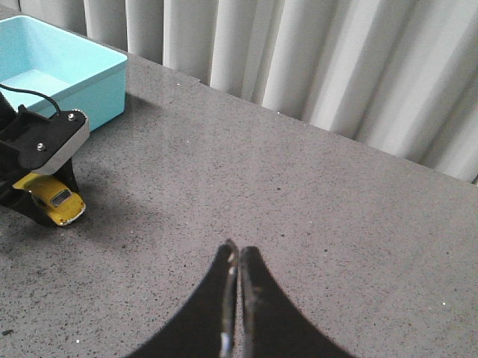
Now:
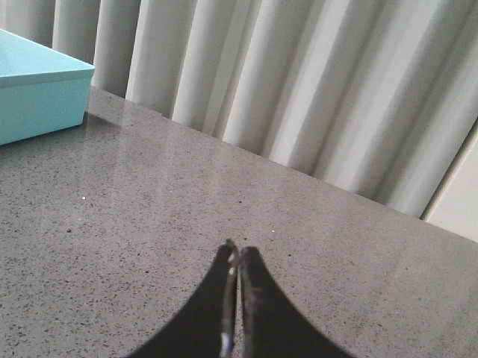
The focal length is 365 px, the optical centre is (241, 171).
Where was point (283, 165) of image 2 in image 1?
[325, 130]
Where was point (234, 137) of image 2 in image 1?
[273, 101]
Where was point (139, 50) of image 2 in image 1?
[169, 16]
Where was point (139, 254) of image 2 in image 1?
[185, 265]
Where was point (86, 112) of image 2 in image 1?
[126, 93]
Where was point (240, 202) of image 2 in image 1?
[278, 189]
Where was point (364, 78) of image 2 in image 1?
[417, 34]
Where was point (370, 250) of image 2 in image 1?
[410, 234]
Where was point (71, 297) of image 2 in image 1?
[132, 318]
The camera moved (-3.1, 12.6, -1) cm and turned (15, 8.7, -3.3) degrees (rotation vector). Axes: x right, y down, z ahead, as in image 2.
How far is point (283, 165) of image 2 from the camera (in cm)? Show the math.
Same point in image 1: (325, 130)
Lens distortion: small
Corrected for the turn = (325, 130) rotated by (-15, -8.7, 3.3) degrees = (268, 229)
Shift in y = 229 - 165 = 64 px
Pixels from centre = 229 - 171 = 58 px
Depth = (focal length * move down - pixels from centre * move ahead) / shift = (365 * 12.6 - 58 * (-1)) / 64 = (4599 - (-58)) / 64 = 4657 / 64 = 72.8 cm
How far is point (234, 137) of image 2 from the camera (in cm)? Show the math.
Same point in image 1: (273, 101)
Lens distortion: small
Corrected for the turn = (273, 101) rotated by (-15, -8.7, 3.3) degrees = (218, 198)
Shift in y = 198 - 137 = 61 px
Pixels from centre = 198 - 171 = 27 px
Depth = (focal length * move down - pixels from centre * move ahead) / shift = (365 * 12.6 - 27 * (-1)) / 61 = (4599 - (-27)) / 61 = 4626 / 61 = 75.8 cm
